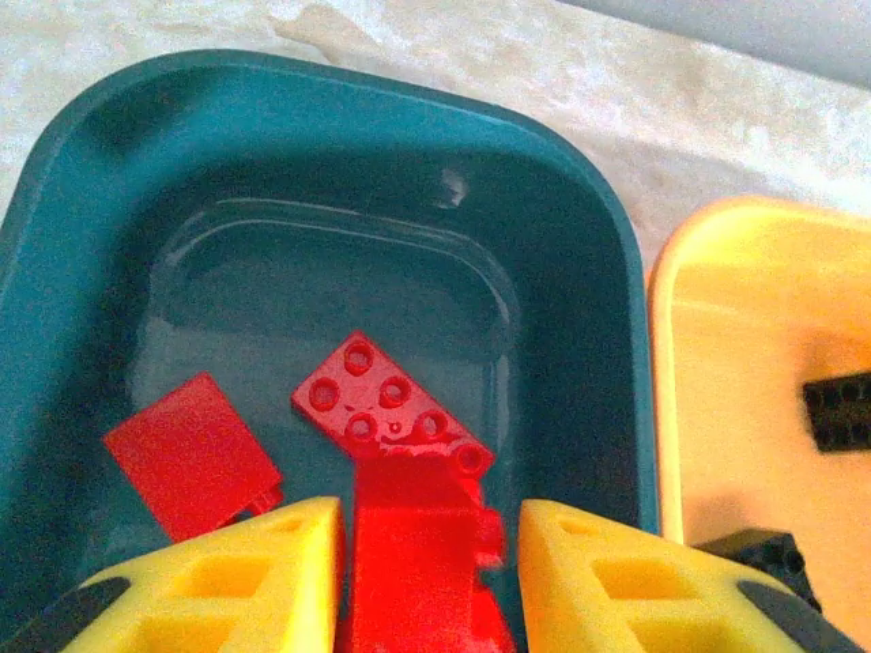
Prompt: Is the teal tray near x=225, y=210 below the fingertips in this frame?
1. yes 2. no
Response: 2

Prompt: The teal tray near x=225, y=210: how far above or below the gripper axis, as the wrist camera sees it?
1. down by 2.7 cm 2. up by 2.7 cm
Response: 2

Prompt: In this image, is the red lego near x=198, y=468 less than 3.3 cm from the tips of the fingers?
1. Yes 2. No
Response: 2

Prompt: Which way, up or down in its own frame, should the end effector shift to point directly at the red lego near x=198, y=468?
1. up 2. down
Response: 2

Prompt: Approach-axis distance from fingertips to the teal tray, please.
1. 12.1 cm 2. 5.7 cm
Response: 1

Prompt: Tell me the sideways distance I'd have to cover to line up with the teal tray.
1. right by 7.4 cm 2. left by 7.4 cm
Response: 2

